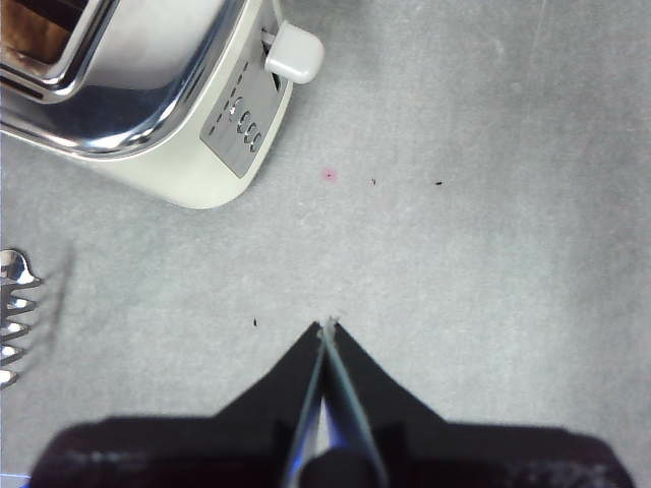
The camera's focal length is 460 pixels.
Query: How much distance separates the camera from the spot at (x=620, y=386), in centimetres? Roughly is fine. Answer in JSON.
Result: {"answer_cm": 36}
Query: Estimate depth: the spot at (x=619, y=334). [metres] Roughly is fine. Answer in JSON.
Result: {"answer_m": 0.36}
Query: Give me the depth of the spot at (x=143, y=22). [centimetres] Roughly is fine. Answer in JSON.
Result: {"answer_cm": 18}
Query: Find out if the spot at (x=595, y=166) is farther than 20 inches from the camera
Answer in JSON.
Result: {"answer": false}
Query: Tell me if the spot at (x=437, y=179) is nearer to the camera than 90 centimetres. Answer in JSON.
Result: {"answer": true}
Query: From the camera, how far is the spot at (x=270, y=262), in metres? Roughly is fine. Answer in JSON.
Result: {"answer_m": 0.36}
